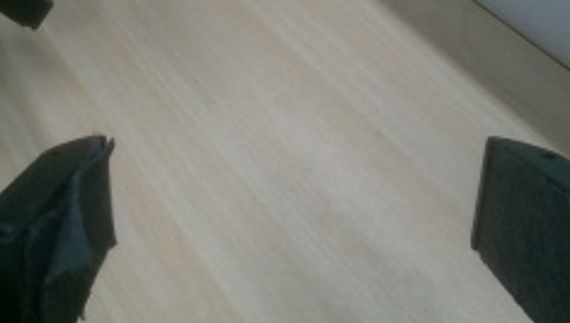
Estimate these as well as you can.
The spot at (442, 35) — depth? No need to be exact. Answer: 22 cm
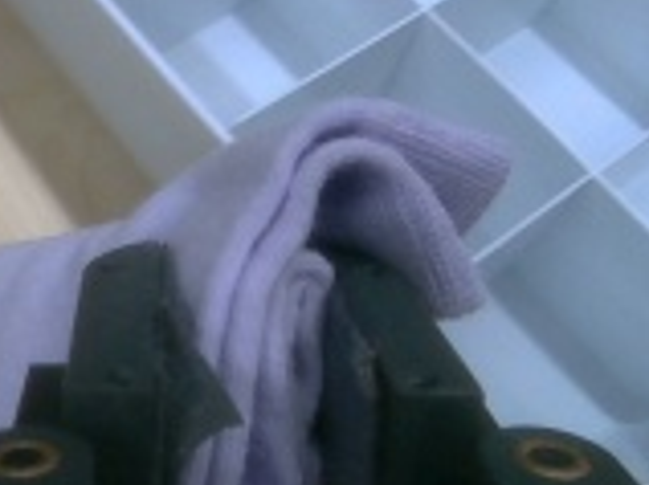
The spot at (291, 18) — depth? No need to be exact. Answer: 30 cm
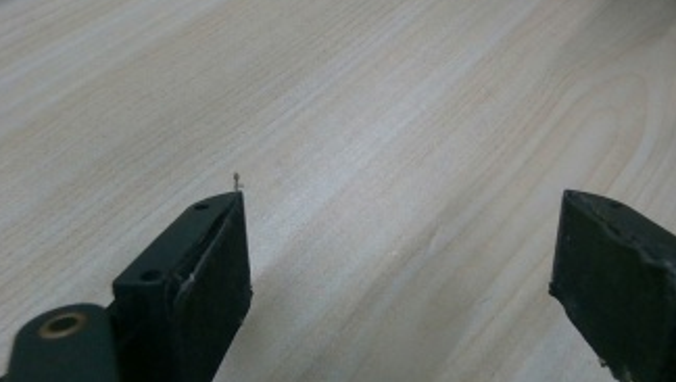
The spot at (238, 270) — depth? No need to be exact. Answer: 9 cm
